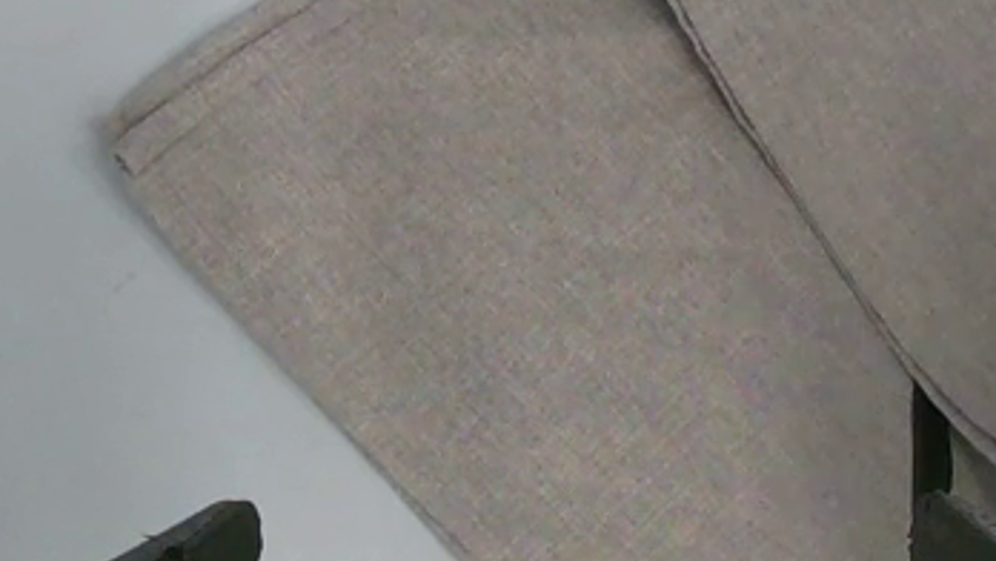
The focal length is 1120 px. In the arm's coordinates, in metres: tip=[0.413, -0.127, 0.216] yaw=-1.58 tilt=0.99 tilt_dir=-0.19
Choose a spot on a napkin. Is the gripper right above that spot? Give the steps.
Napkin: pixel (616, 270)
Spot straight below the gripper: (420, 506)
Error right in the picture ≈ 0.063 m
Error up in the picture ≈ 0.077 m
Picture right, in the arm's axes = (cos(yaw), sin(yaw)) = (cos(-1.58), sin(-1.58)) = (-0.009, -1.000)
Picture up, in the arm's axes = (-sin(yaw), cos(yaw)) = (1.000, -0.009)
Move = error right × picture right + error up × picture up = 0.063 × (-0.009, -1.000) + 0.077 × (1.000, -0.009) = (0.076, -0.064) m
Goal = tip + move = (0.413, -0.127) + (0.076, -0.064) = (0.489, -0.191) m
Distance to move = √(0.076² + (-0.064)²) = 0.099 m
Lined up (within 0.02 m)? 0.099 ≥ 0.02, so no
